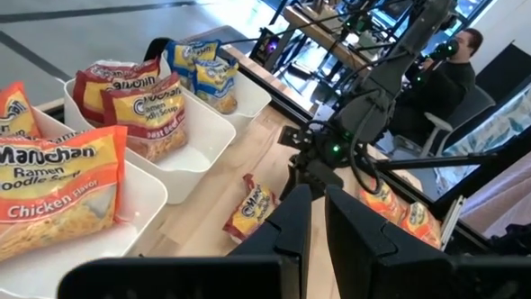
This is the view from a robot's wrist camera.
The arm's lateral step to align the jaws with the orange packet seen at (19, 123) is 26.7 cm left.
The axial distance from the jaws to the orange packet seen at (19, 123) is 16.6 cm.
